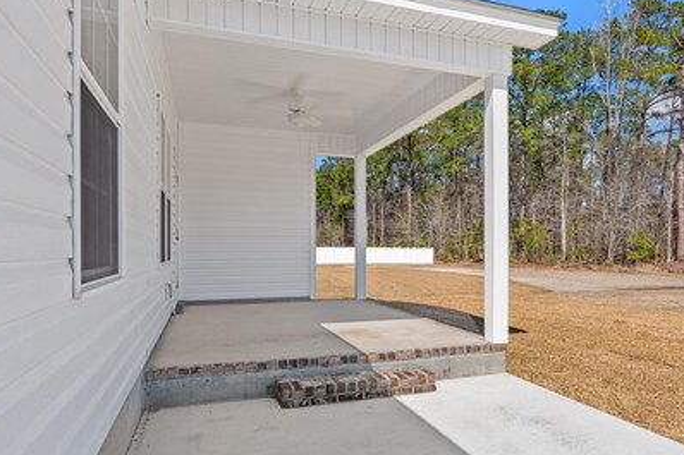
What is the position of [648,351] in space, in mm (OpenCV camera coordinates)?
(3322, 1340, 5080)

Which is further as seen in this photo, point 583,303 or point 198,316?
point 583,303

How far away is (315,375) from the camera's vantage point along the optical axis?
12.7ft

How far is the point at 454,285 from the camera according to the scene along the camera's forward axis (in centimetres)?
1344

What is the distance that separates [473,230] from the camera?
2844cm

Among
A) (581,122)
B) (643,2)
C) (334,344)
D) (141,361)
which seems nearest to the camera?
(141,361)

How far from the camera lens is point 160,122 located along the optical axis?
5079mm

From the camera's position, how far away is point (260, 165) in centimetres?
851

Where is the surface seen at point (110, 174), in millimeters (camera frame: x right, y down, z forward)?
(-1113, -254, 2578)

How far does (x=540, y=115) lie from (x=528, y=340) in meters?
24.3

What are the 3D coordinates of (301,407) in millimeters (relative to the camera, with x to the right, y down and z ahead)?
(-275, 1264, 3500)

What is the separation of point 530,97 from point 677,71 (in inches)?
316

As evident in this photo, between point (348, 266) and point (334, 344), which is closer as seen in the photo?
point (334, 344)

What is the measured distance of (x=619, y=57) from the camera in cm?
2327

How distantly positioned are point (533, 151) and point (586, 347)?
2405 cm

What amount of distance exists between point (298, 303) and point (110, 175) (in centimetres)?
542

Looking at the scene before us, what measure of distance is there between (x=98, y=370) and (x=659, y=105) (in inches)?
1055

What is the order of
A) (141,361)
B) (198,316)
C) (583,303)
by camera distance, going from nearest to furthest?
(141,361)
(198,316)
(583,303)

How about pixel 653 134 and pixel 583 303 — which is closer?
pixel 583 303

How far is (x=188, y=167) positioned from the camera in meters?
8.19

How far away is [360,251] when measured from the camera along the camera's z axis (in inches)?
341

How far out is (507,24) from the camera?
14.5ft

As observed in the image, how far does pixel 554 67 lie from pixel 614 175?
7405 millimetres
